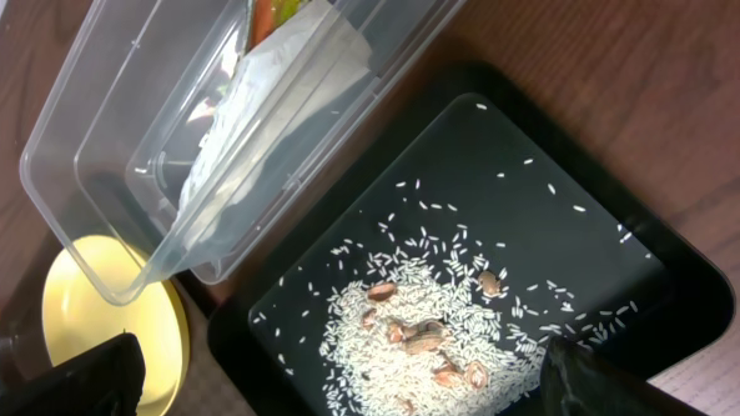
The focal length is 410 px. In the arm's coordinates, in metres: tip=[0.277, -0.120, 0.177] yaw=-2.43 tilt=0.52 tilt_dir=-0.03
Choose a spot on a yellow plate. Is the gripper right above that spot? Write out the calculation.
Yellow plate: at (84, 320)
Going straight down, the gripper lands at: (447, 254)
Gap right in the image: about -0.357 m
Gap up in the image: about -0.094 m
Image right, in the arm's axes = (cos(yaw), sin(yaw)) = (cos(-2.43), sin(-2.43)) = (-0.757, -0.653)
Image up, in the arm's axes = (-sin(yaw), cos(yaw)) = (0.653, -0.757)
Move = gap right * image right + gap up * image up = -0.357 * (-0.757, -0.653) + (-0.094) * (0.653, -0.757) = (0.209, 0.304) m
Goal = tip + move = (0.277, -0.120) + (0.209, 0.304) = (0.486, 0.184) m
Distance to move = sqrt(0.209^2 + 0.304^2) = 0.369 m
Lined up (within 0.02 m)? 0.369 >= 0.02, so no
